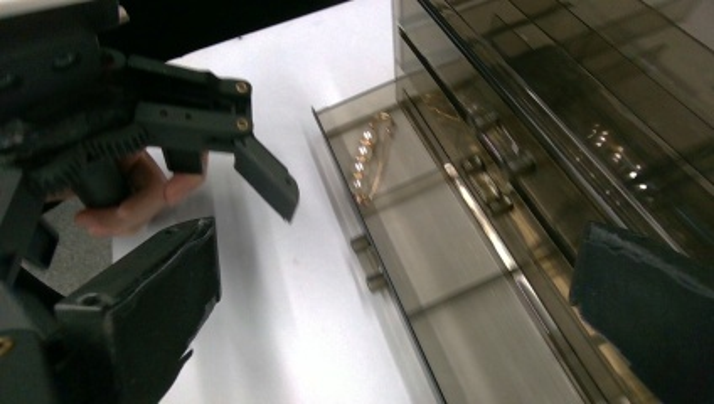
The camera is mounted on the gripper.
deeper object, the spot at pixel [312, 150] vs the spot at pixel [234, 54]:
the spot at pixel [234, 54]
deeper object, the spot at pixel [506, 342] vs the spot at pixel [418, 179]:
the spot at pixel [418, 179]
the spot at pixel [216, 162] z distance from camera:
28.3 centimeters
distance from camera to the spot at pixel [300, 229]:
24.6 centimeters
